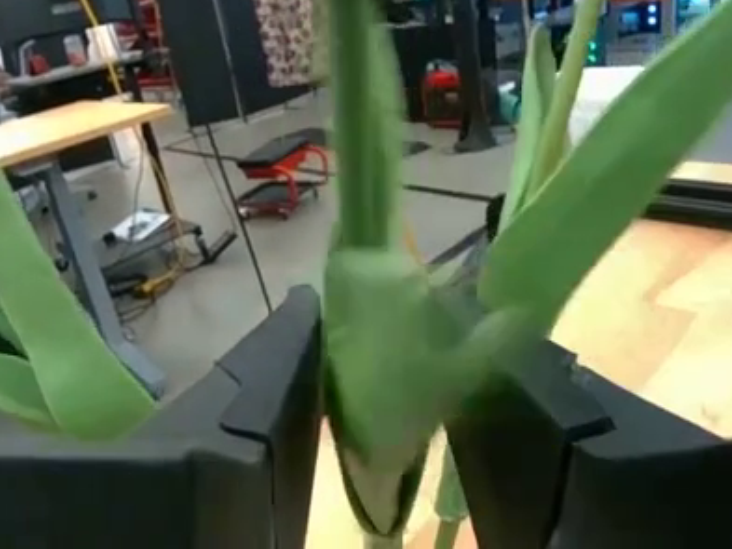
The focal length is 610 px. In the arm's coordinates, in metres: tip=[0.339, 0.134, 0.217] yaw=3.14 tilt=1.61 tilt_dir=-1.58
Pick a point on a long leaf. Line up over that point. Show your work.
Long leaf: at (600, 188)
Where the gripper would land: below the picture
Error right in the picture ≈ 0.036 m
Error up in the picture ≈ -0.014 m, after correcting for the viewing angle (in raw pixels, the point is above the landing spot)
Picture right, in the arm's axes = (cos(yaw), sin(yaw)) = (cos(3.14), sin(3.14)) = (-1.000, 0.002)
Picture up, in the arm's axes = (-sin(yaw), cos(yaw)) = (-0.002, -1.000)
Move = error right · picture right + error up · picture up = 0.036 · (-1.000, 0.002) + (-0.014) · (-0.002, -1.000) = (-0.036, 0.014) m
New position = tip + move = (0.339, 0.134) + (-0.036, 0.014) = (0.303, 0.148) m
Distance to move = √((-0.036)² + 0.014²) = 0.039 m
Lined up before moving (within 0.02 m)? 0.039 ≥ 0.02, so no
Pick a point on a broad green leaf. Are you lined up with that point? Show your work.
Broad green leaf: at (99, 401)
Where the gripper would land: below the picture
Error right in the picture ≈ -0.056 m
Error up in the picture ≈ 0.004 m
Picture right, in the arm's axes = (cos(yaw), sin(yaw)) = (cos(3.14), sin(3.14)) = (-1.000, 0.002)
Picture up, in the arm's axes = (-sin(yaw), cos(yaw)) = (-0.002, -1.000)
Move = error right · picture right + error up · picture up = -0.056 · (-1.000, 0.002) + 0.004 · (-0.002, -1.000) = (0.056, -0.004) m
New position = tip + move = (0.339, 0.134) + (0.056, -0.004) = (0.395, 0.130) m
Distance to move = √(0.056² + (-0.004)²) = 0.056 m
Lined up (within 0.02 m)? 0.056 ≥ 0.02, so no
